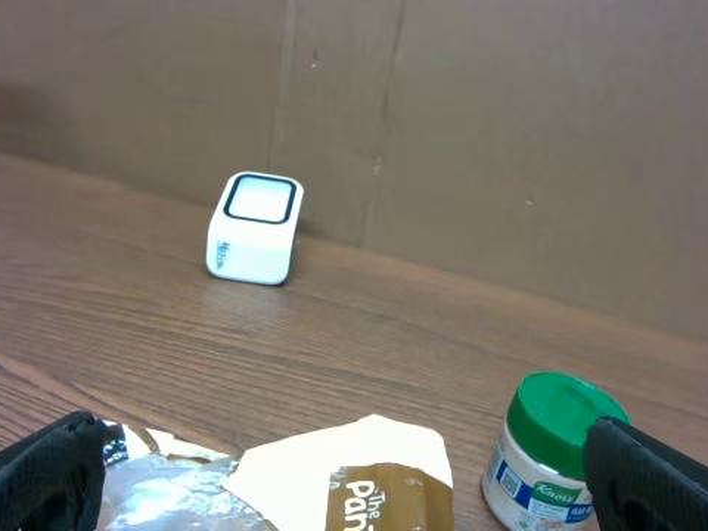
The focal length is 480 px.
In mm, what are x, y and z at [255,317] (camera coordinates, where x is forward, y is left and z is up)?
(460, 94, -50)

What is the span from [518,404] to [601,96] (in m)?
0.383

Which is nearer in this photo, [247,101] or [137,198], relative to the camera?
[247,101]

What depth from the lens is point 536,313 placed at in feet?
1.836

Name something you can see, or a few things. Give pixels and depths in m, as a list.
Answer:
- scanner box (257,229): 0.503 m

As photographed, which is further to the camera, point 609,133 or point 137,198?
point 137,198

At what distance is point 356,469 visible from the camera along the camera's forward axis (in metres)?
0.234

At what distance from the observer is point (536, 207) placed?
1.859 ft

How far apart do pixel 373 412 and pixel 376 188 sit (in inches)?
12.99

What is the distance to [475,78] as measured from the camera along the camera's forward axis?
537mm

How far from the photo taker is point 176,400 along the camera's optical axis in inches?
13.73

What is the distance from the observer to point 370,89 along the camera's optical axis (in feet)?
1.896

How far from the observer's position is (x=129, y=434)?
0.278 m

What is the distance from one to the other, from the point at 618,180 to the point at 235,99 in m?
0.485

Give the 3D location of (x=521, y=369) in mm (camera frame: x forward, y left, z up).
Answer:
(451, -158, -98)

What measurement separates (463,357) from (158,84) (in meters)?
0.555

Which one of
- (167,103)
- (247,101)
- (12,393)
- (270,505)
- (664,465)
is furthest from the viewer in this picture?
(167,103)

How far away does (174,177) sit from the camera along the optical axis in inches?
28.20
